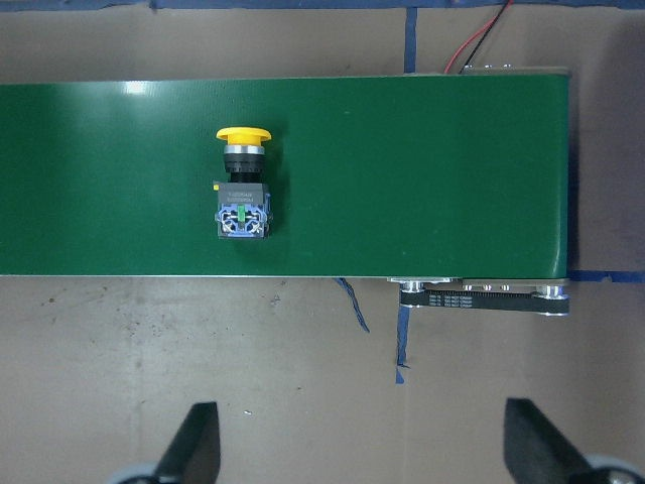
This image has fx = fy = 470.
Question: The spot at pixel 314,443 farther than the spot at pixel 454,105 by? Round it.
Answer: 9 cm

Question: Estimate depth: the spot at pixel 259,195. Round it.
Answer: 33 cm

Question: Compare the depth of the spot at pixel 496,136 and the spot at pixel 343,312. Which is farther?
Answer: The spot at pixel 343,312

